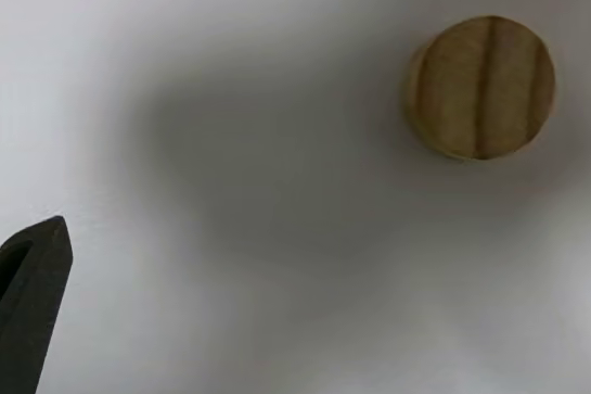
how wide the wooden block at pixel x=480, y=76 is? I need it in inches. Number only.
1.3

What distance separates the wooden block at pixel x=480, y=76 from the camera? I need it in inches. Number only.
6.2

